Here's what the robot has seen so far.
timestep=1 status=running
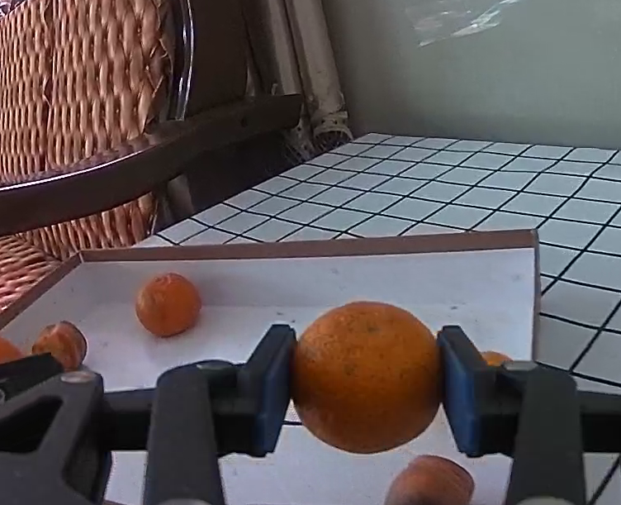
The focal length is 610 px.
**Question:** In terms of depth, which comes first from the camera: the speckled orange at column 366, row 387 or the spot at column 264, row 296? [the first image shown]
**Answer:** Pretty sure it's the speckled orange at column 366, row 387.

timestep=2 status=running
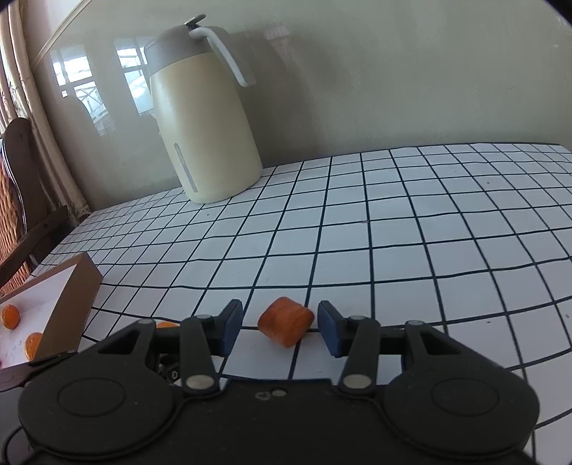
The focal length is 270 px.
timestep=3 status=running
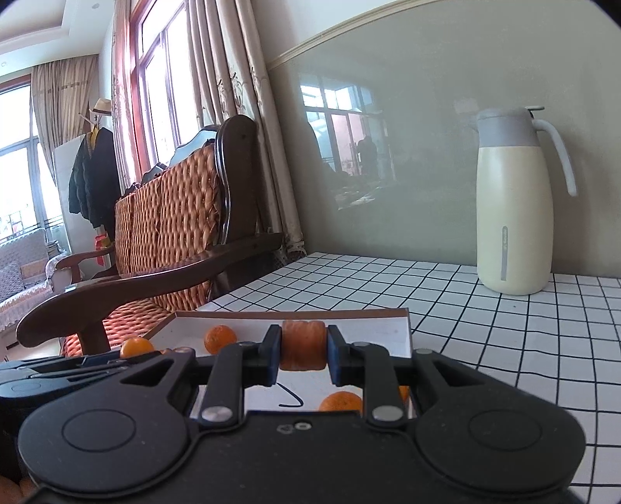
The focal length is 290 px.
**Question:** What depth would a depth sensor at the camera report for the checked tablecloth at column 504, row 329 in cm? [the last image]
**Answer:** About 28.7 centimeters.

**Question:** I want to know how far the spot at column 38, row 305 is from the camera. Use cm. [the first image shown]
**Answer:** Around 40.9 centimeters.

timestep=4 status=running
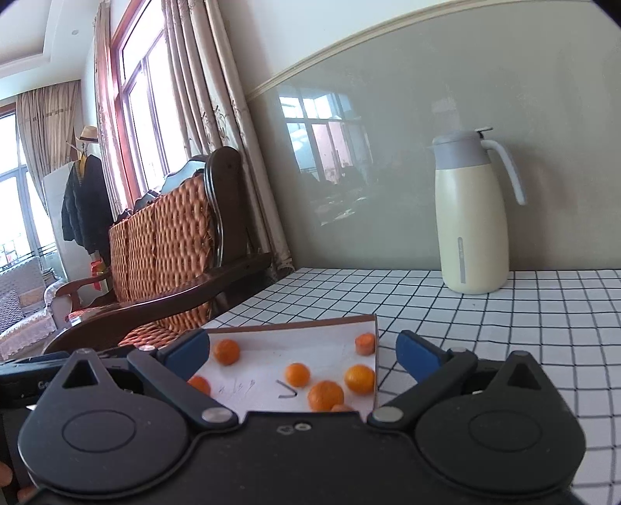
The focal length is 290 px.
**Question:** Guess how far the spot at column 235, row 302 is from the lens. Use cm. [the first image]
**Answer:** That's 41.2 centimeters.

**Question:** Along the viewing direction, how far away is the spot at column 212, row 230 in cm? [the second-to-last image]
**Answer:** The spot at column 212, row 230 sits about 71.8 centimeters away.

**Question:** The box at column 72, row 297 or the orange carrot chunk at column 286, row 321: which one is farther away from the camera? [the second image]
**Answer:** The box lies farther out.

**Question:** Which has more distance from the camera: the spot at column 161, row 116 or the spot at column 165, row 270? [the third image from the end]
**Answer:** I think the spot at column 161, row 116.

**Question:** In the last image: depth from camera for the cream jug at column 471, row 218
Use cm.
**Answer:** It's about 40.3 centimeters away.

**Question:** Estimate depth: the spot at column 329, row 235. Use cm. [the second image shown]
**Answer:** Maybe 24.6 centimeters.

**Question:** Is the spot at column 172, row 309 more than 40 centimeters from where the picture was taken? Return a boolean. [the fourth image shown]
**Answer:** true

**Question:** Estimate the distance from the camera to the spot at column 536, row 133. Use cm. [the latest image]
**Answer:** Looks like 37.0 centimeters.

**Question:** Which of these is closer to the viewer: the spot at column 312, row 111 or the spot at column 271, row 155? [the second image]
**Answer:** The nearer one is the spot at column 312, row 111.

